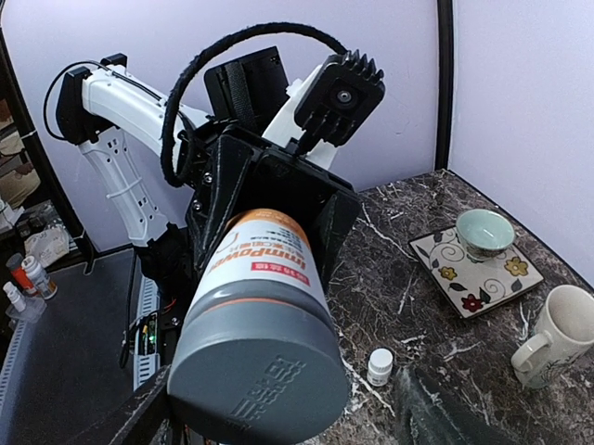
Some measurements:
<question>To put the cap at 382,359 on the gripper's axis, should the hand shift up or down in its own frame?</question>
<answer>Shift down.</answer>
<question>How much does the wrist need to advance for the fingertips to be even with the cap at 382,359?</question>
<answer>20 cm.</answer>
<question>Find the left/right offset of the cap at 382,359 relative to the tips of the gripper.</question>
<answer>Roughly 12 cm right for the cap at 382,359.</answer>
